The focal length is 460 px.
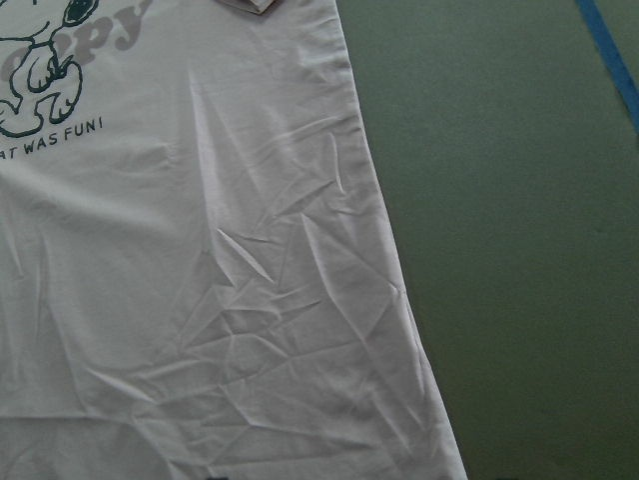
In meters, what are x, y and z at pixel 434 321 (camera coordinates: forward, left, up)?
(0.251, -0.062, -0.045)

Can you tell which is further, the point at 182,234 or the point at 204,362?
the point at 182,234

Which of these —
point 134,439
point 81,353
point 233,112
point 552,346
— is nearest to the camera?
point 552,346

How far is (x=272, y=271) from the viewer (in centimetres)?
28.0

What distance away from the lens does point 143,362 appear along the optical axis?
280 mm

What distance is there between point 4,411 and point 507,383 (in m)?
0.30

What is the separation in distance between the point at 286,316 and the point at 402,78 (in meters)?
0.17

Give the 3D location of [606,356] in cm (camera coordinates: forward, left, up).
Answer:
(22.7, -14.1, -5.8)

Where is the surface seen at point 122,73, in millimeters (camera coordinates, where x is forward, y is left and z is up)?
(358, 154, 128)

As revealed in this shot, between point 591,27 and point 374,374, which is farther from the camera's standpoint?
point 591,27

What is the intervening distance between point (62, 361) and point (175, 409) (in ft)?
0.28

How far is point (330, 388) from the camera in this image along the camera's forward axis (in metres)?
0.25

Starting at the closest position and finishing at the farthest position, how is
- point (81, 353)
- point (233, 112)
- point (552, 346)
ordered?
point (552, 346) < point (81, 353) < point (233, 112)

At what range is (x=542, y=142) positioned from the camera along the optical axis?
0.27 m

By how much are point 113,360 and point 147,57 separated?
22.7cm

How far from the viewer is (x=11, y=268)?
0.32 m

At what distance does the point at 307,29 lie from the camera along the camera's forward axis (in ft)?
1.08

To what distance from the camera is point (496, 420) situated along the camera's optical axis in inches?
9.03

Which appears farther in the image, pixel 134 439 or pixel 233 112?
pixel 233 112

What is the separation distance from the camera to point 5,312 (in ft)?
1.03

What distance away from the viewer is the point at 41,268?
0.32 metres

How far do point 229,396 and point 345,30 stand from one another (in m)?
0.25

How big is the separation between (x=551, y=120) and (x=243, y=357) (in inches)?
8.93
